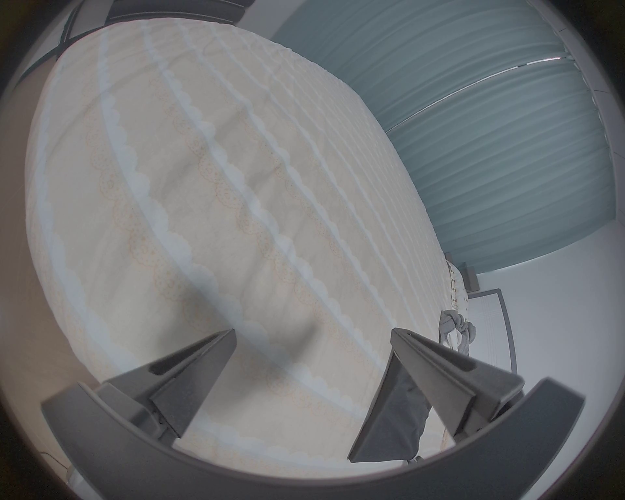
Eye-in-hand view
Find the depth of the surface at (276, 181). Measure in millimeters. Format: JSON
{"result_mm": 176}
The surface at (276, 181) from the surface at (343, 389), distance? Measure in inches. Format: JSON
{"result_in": 10}
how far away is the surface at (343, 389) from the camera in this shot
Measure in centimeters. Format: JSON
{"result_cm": 16}
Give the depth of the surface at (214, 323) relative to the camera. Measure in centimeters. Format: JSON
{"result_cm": 10}
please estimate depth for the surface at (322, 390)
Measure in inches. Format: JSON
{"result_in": 5}
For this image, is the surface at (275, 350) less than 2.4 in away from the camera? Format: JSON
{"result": false}
